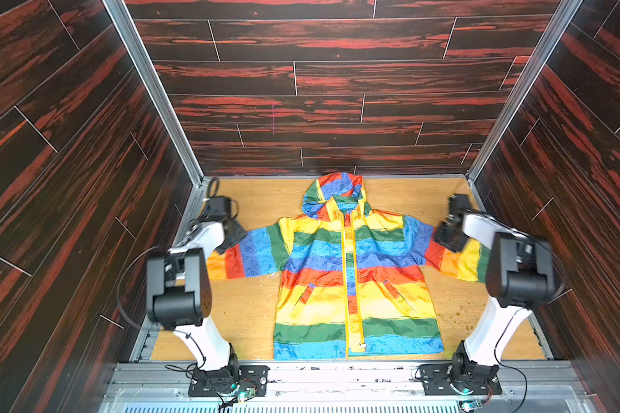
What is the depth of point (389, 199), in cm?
115.3
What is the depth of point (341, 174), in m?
1.17
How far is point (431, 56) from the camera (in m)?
0.86
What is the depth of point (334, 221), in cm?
105.9
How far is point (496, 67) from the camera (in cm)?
89.4
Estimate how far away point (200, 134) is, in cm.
108.2
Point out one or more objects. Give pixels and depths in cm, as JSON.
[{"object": "aluminium front rail", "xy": [567, 387], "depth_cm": 74.6}]
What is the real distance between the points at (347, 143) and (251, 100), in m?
0.38
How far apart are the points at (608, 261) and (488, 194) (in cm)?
51.3
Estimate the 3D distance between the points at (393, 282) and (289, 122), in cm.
66.2
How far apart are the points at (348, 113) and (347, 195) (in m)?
0.32
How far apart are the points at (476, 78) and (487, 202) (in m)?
0.50
